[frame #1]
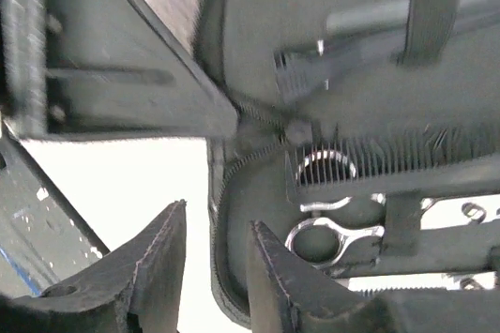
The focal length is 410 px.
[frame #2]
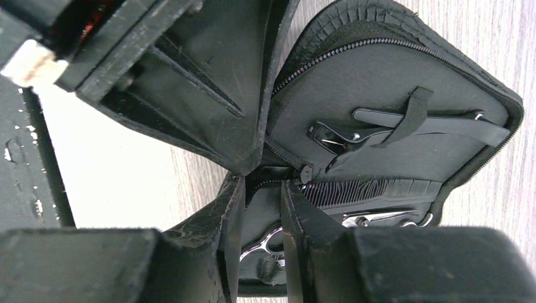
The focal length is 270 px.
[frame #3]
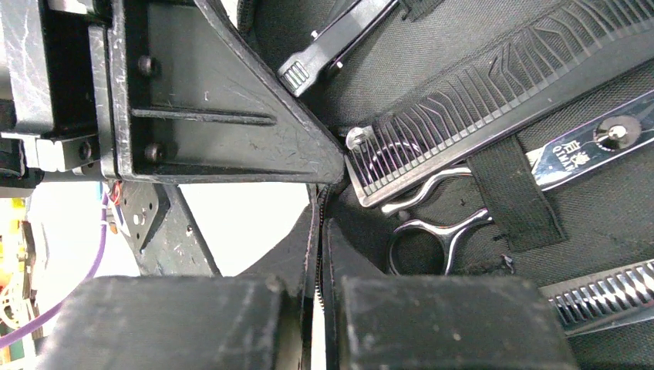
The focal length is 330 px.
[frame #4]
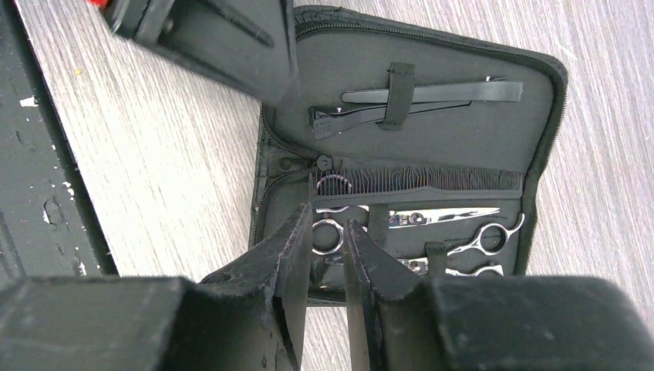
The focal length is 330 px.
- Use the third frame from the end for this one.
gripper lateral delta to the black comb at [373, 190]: Right: 84 millimetres.
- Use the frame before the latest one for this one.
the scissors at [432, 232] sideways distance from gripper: Right: 41 millimetres.
